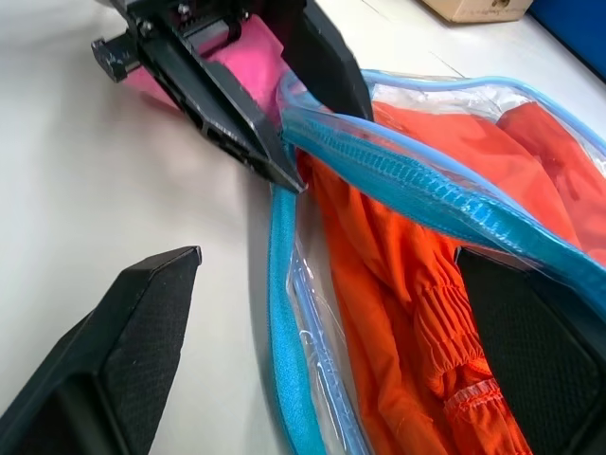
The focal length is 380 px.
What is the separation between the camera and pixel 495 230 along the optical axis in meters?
0.080

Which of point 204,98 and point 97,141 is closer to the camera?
point 204,98

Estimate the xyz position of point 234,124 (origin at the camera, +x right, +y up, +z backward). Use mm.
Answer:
(-22, 35, -129)

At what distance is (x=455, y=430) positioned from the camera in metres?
0.114

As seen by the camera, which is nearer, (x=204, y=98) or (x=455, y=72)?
(x=204, y=98)

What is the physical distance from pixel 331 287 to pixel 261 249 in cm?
3.6

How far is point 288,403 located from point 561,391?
0.082m

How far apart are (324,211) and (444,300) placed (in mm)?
64

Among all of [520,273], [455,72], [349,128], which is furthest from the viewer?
[455,72]

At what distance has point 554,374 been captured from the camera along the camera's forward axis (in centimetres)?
6.4

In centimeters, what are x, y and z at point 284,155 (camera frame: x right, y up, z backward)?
(-0.5, 2.5, -13.5)

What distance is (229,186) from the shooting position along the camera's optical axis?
185 millimetres

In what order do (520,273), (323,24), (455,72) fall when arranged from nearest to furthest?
(520,273) < (323,24) < (455,72)

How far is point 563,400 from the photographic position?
0.062 meters

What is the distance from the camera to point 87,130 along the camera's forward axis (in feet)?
0.610

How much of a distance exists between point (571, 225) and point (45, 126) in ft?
0.878

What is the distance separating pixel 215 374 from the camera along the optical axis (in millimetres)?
134

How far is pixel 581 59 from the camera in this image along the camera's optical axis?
41.8cm

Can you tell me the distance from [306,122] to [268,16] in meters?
0.069

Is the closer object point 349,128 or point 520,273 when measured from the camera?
point 520,273

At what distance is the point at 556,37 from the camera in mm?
442

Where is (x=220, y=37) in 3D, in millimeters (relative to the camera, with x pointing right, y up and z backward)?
(-34, 81, -159)

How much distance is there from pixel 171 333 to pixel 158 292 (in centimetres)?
1.3
